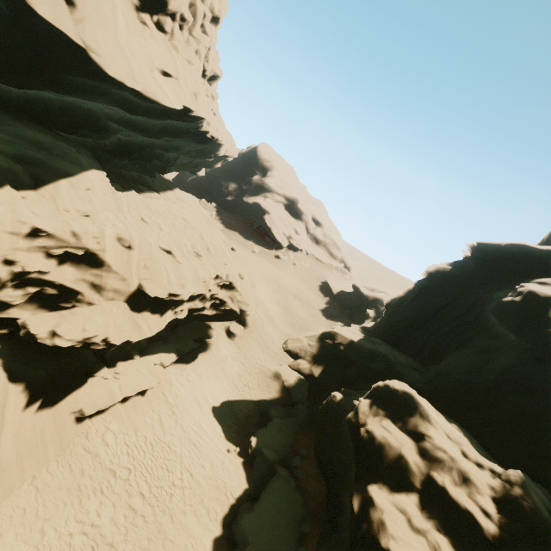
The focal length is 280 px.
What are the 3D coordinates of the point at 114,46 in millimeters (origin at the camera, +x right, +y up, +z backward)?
(-5172, 7363, -8875)

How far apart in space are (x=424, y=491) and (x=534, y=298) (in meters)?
10.8

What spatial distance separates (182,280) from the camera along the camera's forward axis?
1483 centimetres

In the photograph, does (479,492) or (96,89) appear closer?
(479,492)

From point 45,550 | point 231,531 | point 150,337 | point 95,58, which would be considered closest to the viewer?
point 95,58

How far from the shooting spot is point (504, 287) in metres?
16.2

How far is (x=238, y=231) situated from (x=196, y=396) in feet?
146

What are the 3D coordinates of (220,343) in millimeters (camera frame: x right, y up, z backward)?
(-4567, -5646, -23016)

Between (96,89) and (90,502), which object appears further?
(90,502)

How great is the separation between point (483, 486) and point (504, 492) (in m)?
0.50

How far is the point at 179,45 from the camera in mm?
13555

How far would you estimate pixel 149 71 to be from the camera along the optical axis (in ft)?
33.9

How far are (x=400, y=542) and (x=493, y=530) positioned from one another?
2672 millimetres

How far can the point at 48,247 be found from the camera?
33.8ft

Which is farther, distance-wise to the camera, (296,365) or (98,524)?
(296,365)

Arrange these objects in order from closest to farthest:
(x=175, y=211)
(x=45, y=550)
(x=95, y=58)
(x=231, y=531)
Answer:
(x=95, y=58)
(x=45, y=550)
(x=231, y=531)
(x=175, y=211)

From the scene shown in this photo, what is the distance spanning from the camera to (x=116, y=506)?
10.6m

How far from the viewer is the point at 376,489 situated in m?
8.45

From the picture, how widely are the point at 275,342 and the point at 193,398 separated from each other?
14.2 metres

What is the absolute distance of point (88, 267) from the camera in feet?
37.7

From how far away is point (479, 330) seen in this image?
16312 mm

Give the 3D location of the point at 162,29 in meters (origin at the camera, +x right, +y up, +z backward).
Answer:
(-5.26, 11.42, -12.80)

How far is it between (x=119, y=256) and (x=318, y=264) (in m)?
57.0
